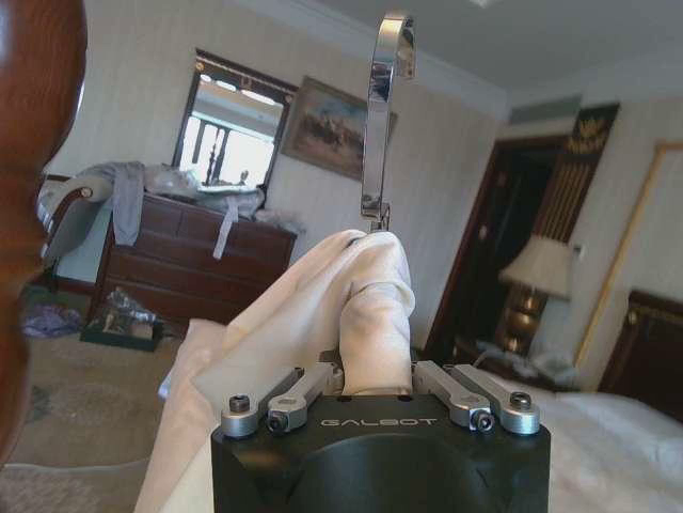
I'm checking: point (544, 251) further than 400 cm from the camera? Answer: Nope.
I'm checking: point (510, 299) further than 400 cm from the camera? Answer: Nope.
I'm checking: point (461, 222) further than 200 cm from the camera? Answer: Yep.
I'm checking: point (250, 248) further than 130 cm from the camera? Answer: Yep.
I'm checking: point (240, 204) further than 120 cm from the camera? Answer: Yep.
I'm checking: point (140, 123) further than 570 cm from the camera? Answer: Nope.
